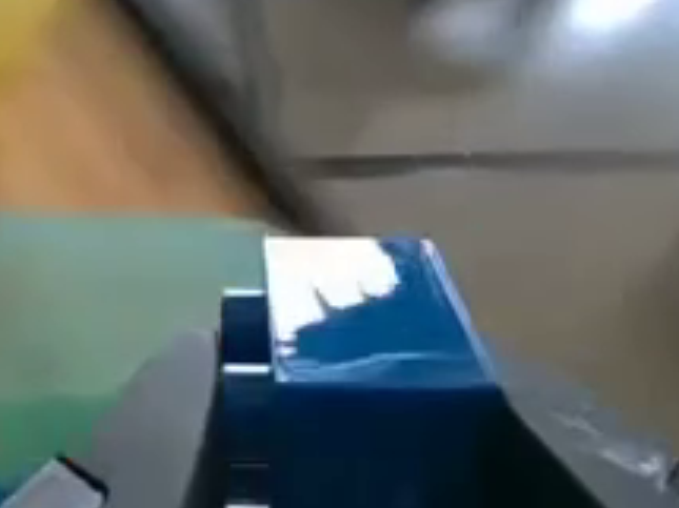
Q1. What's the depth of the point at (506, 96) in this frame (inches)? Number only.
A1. 114.4

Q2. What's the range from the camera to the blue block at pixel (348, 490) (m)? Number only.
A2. 0.091

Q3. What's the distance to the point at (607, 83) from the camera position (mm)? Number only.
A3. 3227

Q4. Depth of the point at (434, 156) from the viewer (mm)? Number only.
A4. 2509

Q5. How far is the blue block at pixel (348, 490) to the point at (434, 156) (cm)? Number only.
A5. 244.2

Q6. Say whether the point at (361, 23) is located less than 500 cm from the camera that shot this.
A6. yes

